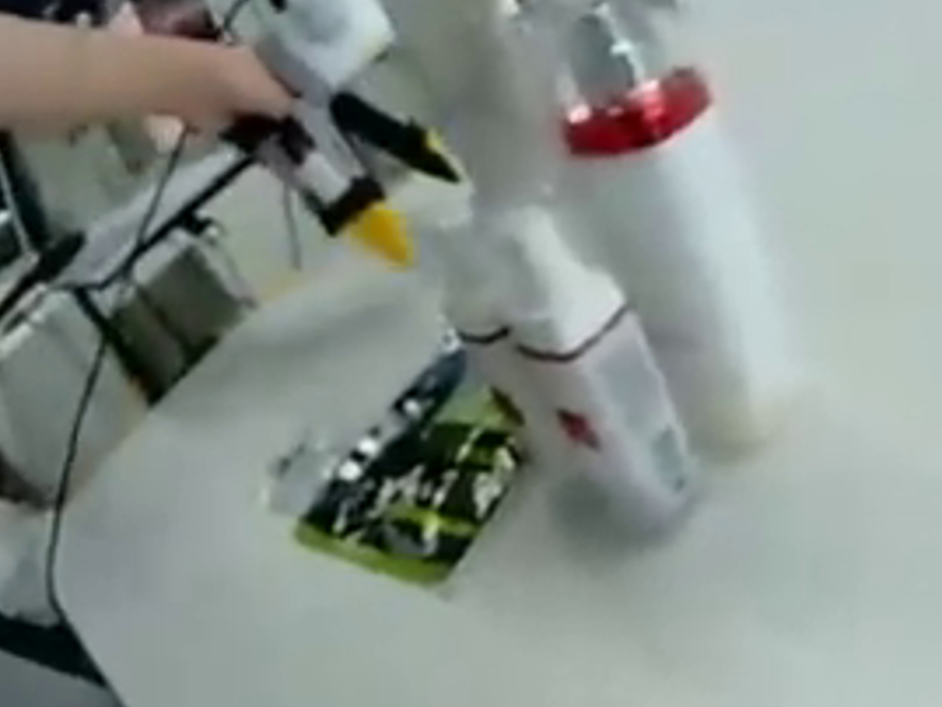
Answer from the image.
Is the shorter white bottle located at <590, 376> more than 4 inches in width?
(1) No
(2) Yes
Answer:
1
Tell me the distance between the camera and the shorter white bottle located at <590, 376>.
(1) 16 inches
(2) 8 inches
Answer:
2
